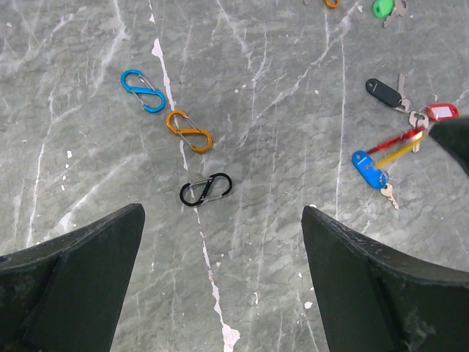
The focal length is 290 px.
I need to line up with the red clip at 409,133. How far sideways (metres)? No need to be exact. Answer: Right by 0.21 m
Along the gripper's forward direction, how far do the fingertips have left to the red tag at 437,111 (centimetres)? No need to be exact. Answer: Around 21 cm
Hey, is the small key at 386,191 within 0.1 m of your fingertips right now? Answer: No
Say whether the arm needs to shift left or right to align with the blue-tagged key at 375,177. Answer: Right
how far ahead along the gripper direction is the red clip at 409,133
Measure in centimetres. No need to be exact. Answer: Around 18 cm
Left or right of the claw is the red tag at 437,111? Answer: Right
